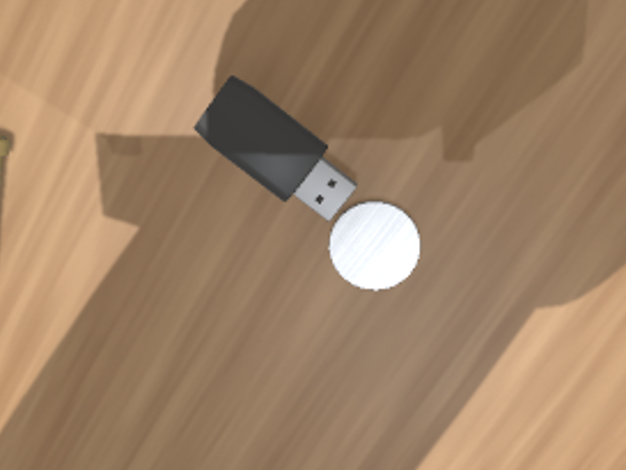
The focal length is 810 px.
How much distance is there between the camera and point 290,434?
23.7cm

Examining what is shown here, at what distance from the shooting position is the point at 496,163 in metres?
0.211

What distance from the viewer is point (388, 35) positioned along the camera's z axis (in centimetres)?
20.5

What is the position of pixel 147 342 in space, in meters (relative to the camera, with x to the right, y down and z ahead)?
(-0.047, 0.031, 0.233)

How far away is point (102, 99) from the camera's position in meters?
0.216

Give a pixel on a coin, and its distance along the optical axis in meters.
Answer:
[374, 244], 0.217 meters

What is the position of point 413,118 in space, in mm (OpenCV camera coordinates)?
(26, -30, 210)

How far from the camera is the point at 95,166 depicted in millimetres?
221

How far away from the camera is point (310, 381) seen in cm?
23.2

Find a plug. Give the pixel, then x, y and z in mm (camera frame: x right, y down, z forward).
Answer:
(274, 147), at (-10, -22, 207)

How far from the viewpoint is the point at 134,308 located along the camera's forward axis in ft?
0.756

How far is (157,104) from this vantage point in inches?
8.46
